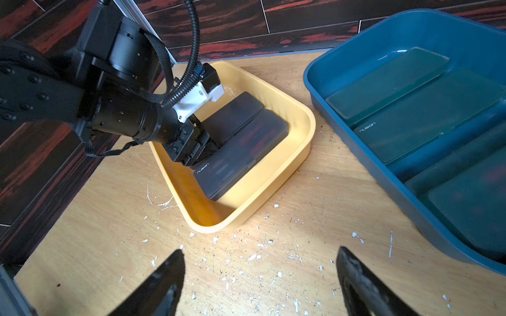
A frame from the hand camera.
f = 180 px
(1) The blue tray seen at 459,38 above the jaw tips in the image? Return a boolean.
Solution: true
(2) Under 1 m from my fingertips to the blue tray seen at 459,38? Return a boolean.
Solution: true
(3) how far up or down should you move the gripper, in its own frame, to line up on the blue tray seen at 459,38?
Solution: up 0.119 m
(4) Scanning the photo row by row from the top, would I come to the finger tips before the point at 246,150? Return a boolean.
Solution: false
